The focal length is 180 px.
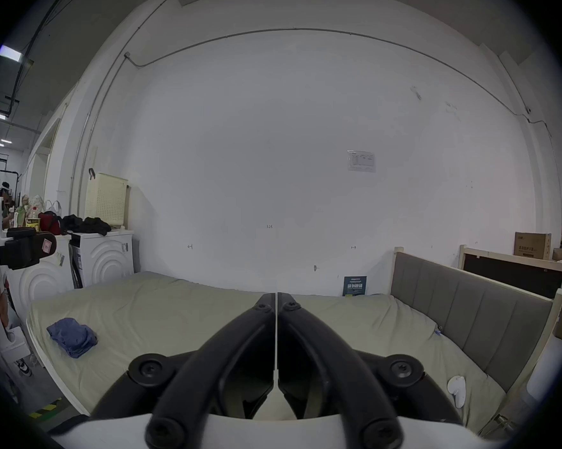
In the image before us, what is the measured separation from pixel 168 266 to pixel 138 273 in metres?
0.296

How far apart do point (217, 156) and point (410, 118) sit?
1747mm

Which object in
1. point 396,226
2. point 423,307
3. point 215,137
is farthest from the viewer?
point 215,137

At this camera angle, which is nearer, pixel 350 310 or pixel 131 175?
pixel 350 310

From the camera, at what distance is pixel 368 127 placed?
4.058 ft

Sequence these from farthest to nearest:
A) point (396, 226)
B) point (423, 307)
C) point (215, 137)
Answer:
point (215, 137)
point (396, 226)
point (423, 307)

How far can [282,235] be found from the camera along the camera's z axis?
51.30 inches

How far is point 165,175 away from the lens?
1382 mm

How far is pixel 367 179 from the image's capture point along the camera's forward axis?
1247 millimetres

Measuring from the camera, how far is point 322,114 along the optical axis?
127.0 centimetres

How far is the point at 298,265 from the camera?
1296 mm

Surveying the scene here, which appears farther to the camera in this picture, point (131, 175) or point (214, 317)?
point (131, 175)

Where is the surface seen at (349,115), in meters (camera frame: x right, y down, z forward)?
(0.570, -0.892, 1.251)

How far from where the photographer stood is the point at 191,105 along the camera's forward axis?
1360 mm

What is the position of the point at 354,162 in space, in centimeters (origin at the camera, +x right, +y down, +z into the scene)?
(56.4, -46.9, 125.6)

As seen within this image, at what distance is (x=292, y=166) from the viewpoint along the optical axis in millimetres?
1293

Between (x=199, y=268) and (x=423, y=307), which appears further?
(x=199, y=268)

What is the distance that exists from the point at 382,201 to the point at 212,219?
1314 mm

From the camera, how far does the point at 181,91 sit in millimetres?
1372

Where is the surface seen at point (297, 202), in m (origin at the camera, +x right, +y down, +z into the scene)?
(0.122, -0.160, 1.292)

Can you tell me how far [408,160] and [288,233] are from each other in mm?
1163

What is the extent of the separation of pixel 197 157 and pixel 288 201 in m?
0.859

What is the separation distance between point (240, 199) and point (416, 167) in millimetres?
1475
